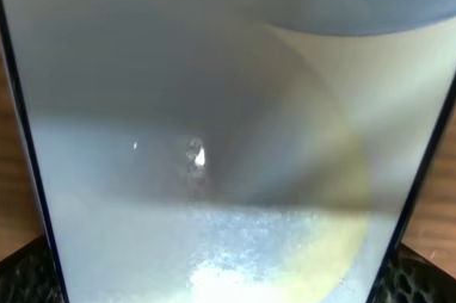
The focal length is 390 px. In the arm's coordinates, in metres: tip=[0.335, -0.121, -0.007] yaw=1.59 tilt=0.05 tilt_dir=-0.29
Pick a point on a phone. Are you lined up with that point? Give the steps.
Phone: at (241, 41)
Spot straight below the gripper: (221, 258)
Gap right in the picture ≈ 0.003 m
Gap up in the picture ≈ 0.058 m
Picture right, in the arm's axes = (cos(yaw), sin(yaw)) = (cos(1.59), sin(1.59)) = (-0.019, 1.000)
Picture up, in the arm's axes = (-sin(yaw), cos(yaw)) = (-1.000, -0.019)
Move = gap right × picture right + gap up × picture up = 0.003 × (-0.019, 1.000) + 0.058 × (-1.000, -0.019) = (-0.058, 0.002) m
New position = tip + move = (0.335, -0.121) + (-0.058, 0.002) = (0.277, -0.119) m
Length of the move = √((-0.058)² + 0.002²) = 0.058 m
Lined up (within 0.02 m)? 0.058 ≥ 0.02, so no
